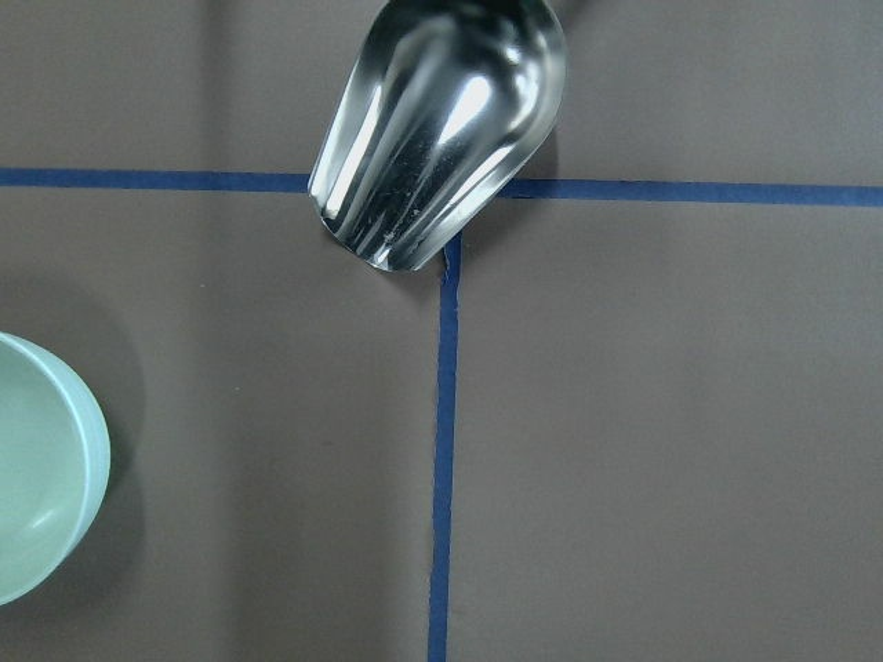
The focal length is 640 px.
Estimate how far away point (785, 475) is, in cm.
33.1
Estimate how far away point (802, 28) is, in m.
0.324
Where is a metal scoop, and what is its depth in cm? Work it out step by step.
Pixel: (451, 99)
Edges: (347, 88), (526, 160)
Size in the image = √((526 - 347)² + (160 - 88)²) = 193 px
Real size ≈ 9.3 cm
Depth = focal length · real size / size in the image = 640 · 9.3 / 193 = 30.8 cm
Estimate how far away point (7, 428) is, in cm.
35.1
